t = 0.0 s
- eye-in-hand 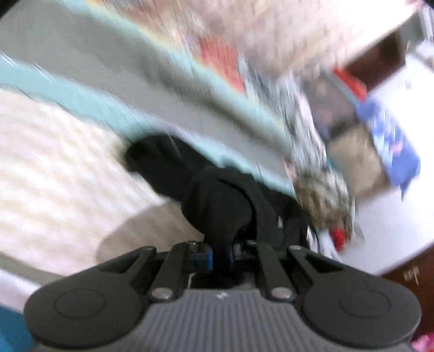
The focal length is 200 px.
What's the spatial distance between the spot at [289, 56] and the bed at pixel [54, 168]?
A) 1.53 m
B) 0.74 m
A

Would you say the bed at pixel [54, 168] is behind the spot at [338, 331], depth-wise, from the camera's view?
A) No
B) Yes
B

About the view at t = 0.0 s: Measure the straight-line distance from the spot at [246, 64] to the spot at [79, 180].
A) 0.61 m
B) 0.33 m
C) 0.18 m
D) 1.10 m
D

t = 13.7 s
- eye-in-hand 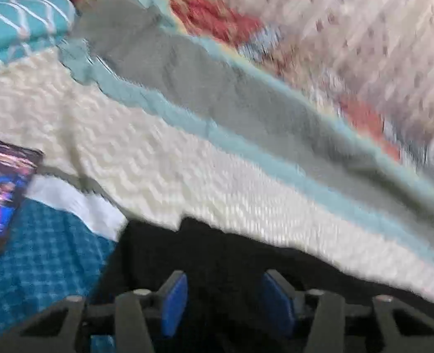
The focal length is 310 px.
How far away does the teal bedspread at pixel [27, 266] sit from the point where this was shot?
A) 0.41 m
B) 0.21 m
B

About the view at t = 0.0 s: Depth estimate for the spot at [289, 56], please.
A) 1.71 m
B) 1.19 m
B

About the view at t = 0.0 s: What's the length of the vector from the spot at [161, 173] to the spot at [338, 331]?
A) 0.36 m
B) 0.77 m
A

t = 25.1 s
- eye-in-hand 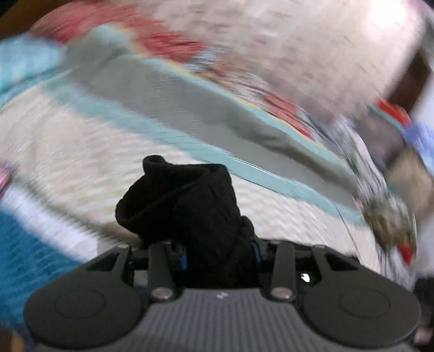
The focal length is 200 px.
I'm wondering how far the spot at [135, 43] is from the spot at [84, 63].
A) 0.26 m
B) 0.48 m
A

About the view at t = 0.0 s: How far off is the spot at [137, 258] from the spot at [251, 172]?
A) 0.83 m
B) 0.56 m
B

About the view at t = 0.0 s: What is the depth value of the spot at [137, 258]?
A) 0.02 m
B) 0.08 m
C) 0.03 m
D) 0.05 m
B

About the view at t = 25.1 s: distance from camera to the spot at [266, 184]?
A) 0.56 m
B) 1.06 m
A

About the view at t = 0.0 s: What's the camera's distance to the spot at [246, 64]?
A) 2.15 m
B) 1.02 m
B

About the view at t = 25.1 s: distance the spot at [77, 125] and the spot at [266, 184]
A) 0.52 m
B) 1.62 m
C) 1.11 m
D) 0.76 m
A

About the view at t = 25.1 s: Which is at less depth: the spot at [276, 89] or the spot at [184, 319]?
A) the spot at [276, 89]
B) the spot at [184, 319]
B

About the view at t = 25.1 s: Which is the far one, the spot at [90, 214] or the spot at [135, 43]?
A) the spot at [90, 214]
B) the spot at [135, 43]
B

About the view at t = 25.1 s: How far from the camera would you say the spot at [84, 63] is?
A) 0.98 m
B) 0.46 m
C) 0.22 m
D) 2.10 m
B

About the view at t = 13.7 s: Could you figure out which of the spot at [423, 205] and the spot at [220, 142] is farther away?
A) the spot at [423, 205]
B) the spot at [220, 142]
A

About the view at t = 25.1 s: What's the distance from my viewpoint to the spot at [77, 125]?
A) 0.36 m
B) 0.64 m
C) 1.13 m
A

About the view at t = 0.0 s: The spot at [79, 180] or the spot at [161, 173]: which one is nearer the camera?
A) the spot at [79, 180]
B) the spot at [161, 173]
A

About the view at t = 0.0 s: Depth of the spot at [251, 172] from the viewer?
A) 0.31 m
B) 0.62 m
B

